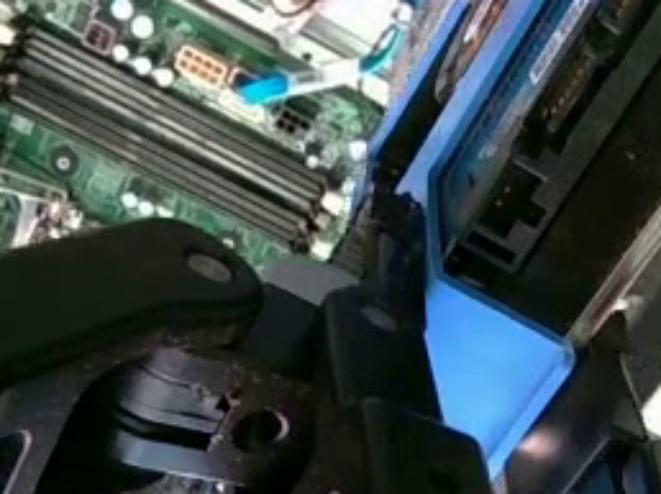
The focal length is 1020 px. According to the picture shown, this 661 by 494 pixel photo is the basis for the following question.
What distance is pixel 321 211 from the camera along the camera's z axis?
42.6cm

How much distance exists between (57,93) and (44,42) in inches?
0.78

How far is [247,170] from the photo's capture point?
0.431 m

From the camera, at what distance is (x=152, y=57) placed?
1.371 ft

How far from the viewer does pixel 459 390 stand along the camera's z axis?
150mm

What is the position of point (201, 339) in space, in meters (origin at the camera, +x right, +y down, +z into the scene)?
(-0.013, 0.010, 0.105)

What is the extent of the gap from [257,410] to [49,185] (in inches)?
13.73

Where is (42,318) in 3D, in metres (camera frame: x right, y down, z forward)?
(-0.025, 0.006, 0.092)

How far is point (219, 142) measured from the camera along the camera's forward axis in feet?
1.404

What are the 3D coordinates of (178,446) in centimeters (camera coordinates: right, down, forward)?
(-1.6, 2.1, 10.9)

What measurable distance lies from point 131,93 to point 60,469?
333 millimetres

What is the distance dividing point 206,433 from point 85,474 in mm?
13

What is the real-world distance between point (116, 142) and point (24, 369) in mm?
354

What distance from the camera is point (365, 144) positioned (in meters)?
0.418

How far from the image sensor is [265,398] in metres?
0.108

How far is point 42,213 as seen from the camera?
1.459 ft

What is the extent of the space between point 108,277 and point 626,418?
0.069 metres

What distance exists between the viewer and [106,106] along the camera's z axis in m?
0.428
